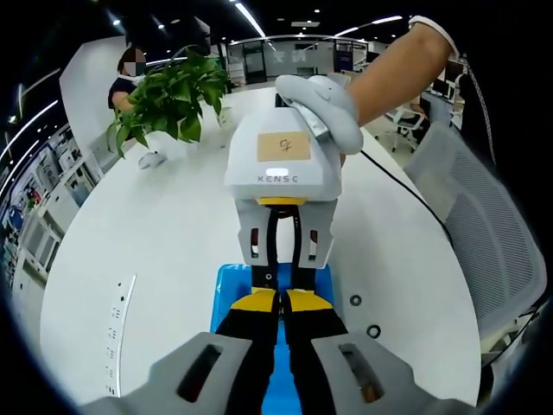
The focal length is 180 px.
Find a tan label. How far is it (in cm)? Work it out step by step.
Position in the image: (275, 146)
Edges: (258, 147), (309, 145)
Apparent size = sqrt((309 - 258)^2 + (147 - 145)^2) = 51 px
Physical size ≈ 2.5 cm
Depth = focal length * physical size / apparent size = 180 * 2.5 / 51 = 8.8 cm
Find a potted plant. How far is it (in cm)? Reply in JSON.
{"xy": [166, 99], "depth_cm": 31.9}
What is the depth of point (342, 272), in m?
0.228
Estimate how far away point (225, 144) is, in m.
0.540
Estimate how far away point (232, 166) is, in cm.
8.8
